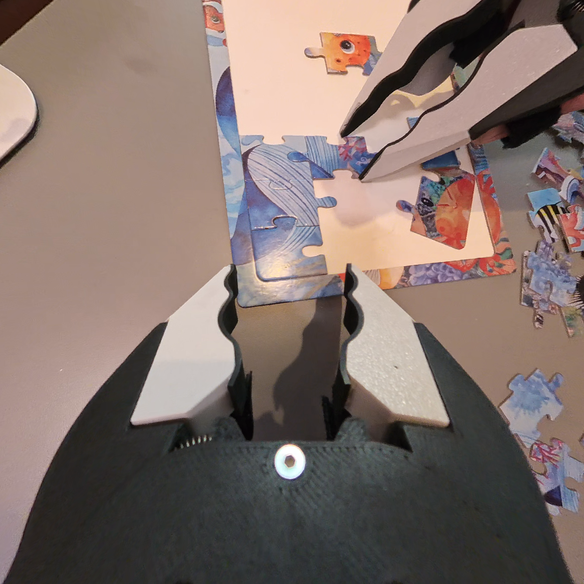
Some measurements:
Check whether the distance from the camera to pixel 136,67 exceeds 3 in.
Yep
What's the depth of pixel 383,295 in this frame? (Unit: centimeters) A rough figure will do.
About 11 cm
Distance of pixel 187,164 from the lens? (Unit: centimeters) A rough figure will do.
About 16 cm
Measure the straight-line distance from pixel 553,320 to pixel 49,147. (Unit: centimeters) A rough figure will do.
About 37 cm
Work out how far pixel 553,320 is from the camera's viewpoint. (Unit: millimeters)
About 195 mm
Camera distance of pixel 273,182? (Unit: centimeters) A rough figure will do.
About 17 cm
